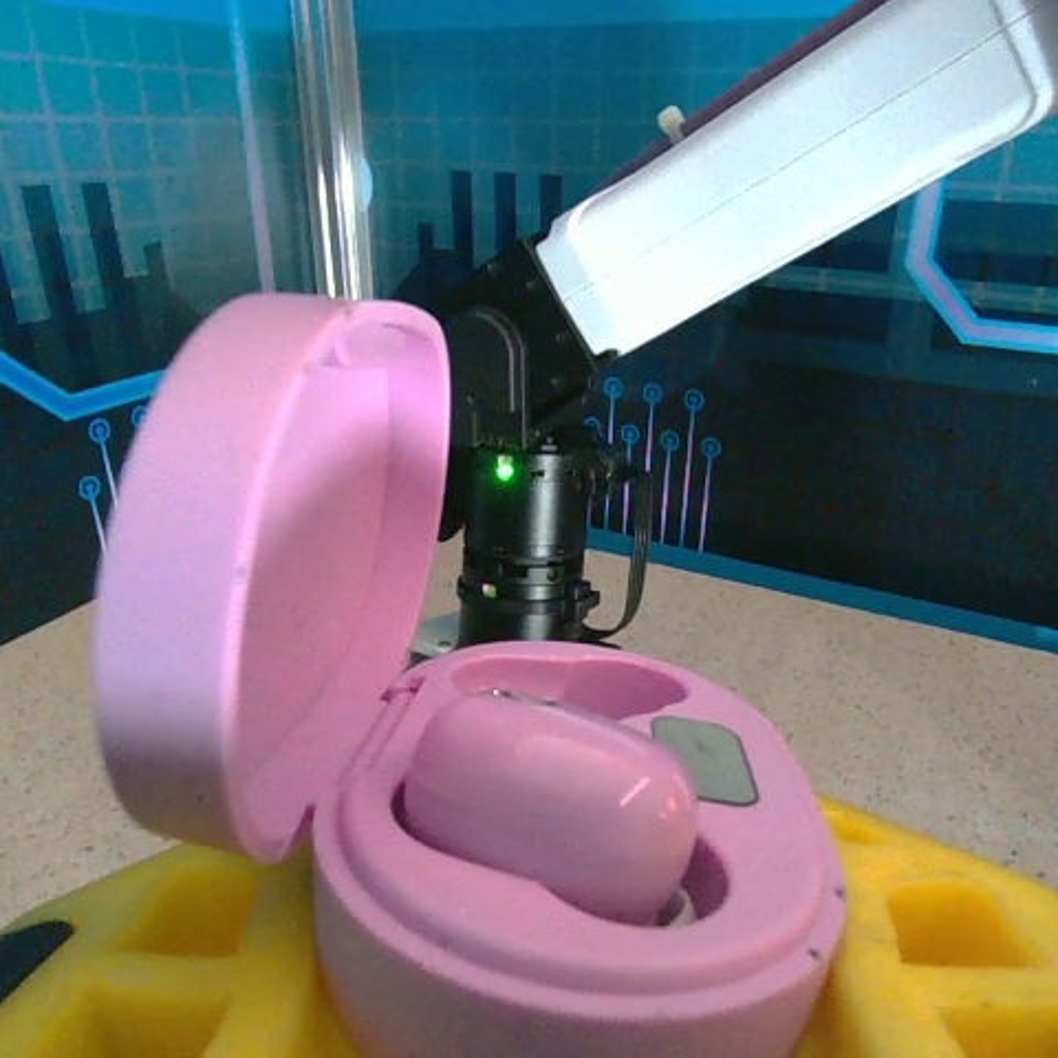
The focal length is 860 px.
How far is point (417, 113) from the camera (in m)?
0.728
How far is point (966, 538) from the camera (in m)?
0.651
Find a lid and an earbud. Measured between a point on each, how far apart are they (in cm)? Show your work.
Lid: at (283, 594), depth ≈ 8.1 cm
Earbud: at (556, 794), depth ≈ 6.2 cm
Difference in the image plane ≈ 2.9 cm
Depth difference = 8.1 - 6.2 = 1.9 cm
Distance = √(difference in the image plane² + depth difference²) = √(2.9² + 1.9²) = 3.5 cm
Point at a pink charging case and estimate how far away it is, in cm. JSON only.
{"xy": [492, 979], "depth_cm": 5.5}
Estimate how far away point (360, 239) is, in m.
0.787
